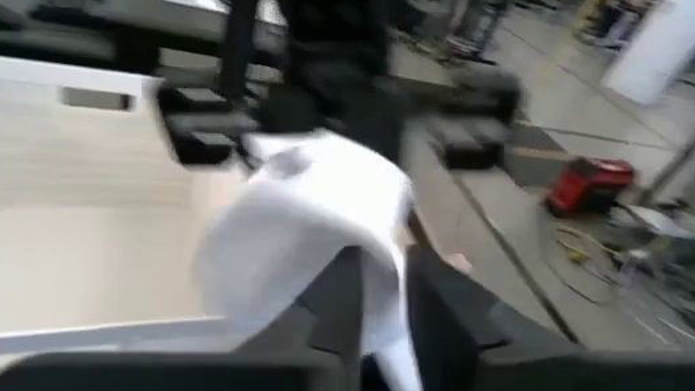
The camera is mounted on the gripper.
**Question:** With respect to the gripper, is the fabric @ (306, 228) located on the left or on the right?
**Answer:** Left.

